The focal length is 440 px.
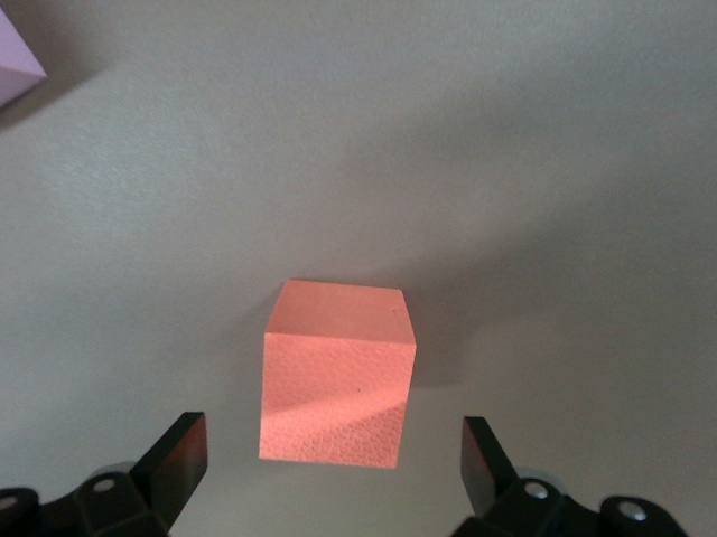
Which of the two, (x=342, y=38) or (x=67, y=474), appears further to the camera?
(x=67, y=474)

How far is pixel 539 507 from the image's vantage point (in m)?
0.10

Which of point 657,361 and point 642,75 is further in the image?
point 657,361

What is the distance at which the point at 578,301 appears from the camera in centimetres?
23.0

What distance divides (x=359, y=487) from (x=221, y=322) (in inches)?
5.17

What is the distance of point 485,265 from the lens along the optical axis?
0.732ft

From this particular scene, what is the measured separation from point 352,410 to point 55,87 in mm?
195

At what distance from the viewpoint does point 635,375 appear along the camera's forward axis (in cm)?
24.3

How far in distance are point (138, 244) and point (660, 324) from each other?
10.97 inches

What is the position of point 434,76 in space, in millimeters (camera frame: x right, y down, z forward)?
(33, -89, 196)

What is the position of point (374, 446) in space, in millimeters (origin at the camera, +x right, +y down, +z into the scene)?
(5, 73, 182)

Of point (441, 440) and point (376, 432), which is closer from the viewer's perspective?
point (376, 432)

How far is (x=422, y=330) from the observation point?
233 mm

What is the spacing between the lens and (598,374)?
243 mm

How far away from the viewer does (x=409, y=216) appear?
0.706ft

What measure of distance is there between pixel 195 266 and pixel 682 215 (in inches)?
9.76

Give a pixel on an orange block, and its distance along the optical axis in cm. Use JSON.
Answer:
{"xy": [337, 375], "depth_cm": 17.2}

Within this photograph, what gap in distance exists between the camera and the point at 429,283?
226mm
